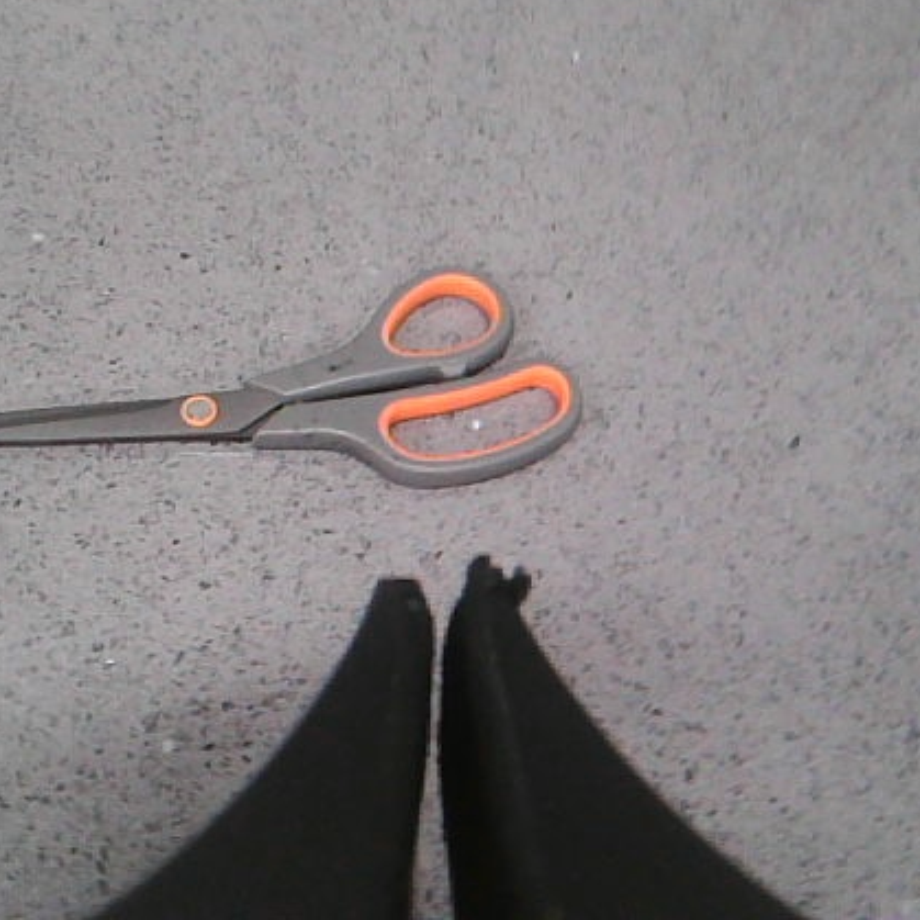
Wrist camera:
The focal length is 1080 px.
| sideways offset of the whole scissors from fingertips | 3 centimeters to the left |
| the whole scissors depth estimate | 34 centimeters |
